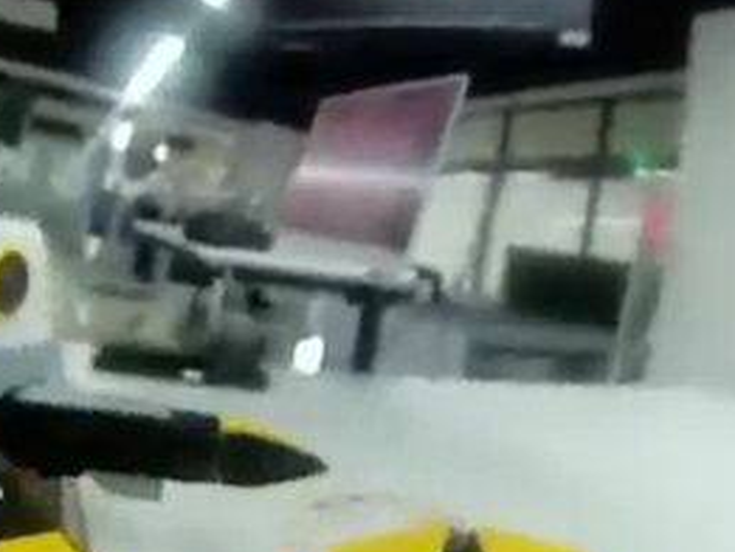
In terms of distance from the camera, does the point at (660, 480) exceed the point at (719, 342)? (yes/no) No
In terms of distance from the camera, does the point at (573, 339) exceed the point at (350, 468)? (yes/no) Yes
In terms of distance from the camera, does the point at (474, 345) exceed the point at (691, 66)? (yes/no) No
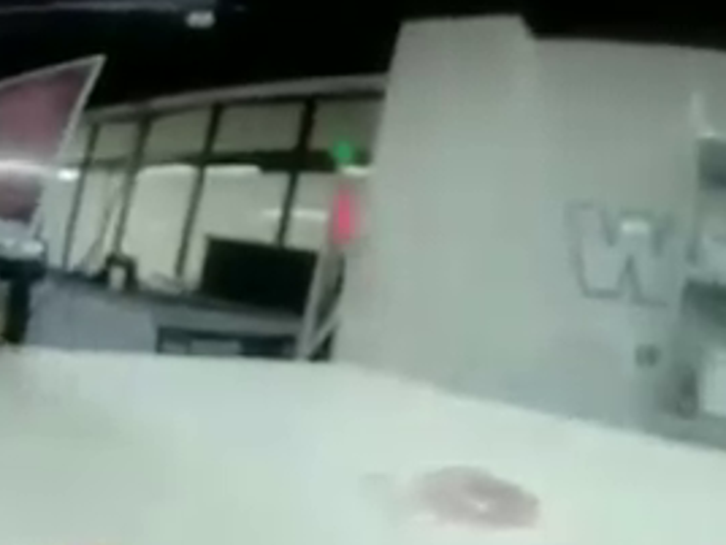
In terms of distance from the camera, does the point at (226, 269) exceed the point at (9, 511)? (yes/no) Yes
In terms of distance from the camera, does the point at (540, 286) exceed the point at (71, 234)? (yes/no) No
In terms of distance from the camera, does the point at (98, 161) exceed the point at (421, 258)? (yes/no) Yes
